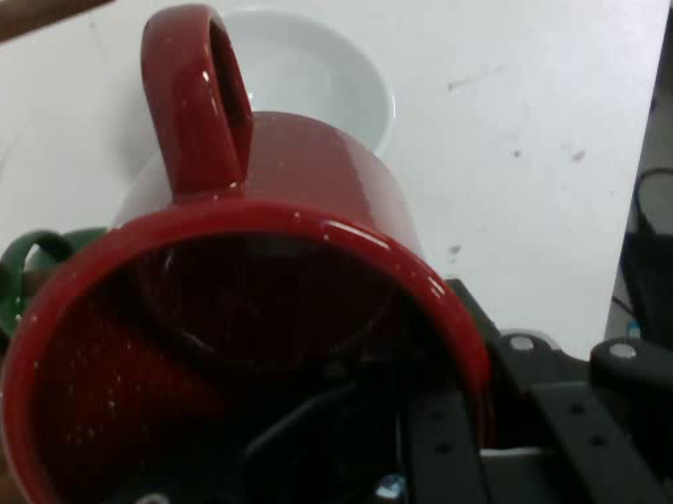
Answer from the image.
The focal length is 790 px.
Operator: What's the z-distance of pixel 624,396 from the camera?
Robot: Looks like 14.5cm.
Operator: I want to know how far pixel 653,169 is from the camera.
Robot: It's about 173.9cm away.
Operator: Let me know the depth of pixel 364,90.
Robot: The depth is 50.3cm.
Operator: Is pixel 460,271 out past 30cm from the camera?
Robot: Yes
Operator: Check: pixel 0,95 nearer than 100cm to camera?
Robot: Yes
